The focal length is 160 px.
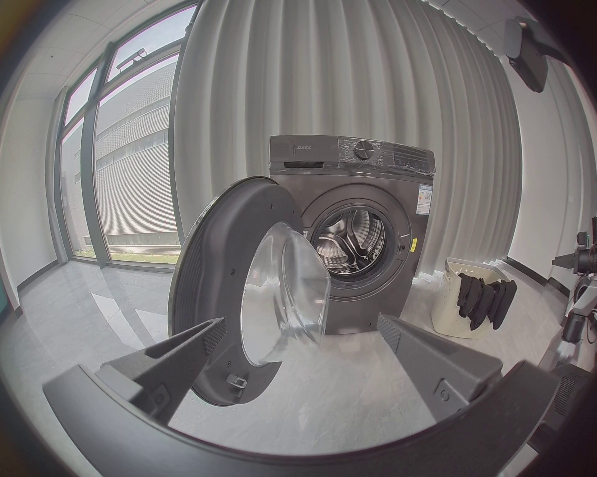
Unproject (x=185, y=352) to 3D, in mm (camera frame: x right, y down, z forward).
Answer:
(-53, 53, 56)

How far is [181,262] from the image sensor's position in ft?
0.431

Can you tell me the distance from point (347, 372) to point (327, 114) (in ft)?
4.322

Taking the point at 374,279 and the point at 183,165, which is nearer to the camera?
the point at 374,279

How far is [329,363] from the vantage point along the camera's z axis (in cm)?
57.1

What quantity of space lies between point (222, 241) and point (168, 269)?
61.38 inches

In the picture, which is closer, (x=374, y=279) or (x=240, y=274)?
(x=240, y=274)

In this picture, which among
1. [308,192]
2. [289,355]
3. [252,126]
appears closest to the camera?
[289,355]

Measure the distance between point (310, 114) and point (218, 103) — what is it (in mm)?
522

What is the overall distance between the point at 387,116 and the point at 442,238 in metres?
0.975

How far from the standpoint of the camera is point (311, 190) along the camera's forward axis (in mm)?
495

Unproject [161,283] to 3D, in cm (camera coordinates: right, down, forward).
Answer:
(-114.8, 37.8, 108.2)

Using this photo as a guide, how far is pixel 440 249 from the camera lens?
103.0cm

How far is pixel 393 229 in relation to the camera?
21.28 inches

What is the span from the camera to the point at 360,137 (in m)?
0.819

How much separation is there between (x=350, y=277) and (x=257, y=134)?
2.814ft

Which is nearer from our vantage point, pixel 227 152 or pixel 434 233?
pixel 227 152

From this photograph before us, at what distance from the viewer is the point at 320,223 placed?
53.3 centimetres

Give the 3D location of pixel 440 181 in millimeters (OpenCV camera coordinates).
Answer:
(964, -391, 840)

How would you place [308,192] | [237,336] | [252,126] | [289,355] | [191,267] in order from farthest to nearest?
[252,126] > [308,192] > [289,355] > [237,336] > [191,267]

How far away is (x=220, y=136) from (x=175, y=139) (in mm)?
296

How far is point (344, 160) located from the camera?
1.481 feet

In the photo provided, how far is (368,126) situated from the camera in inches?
31.89
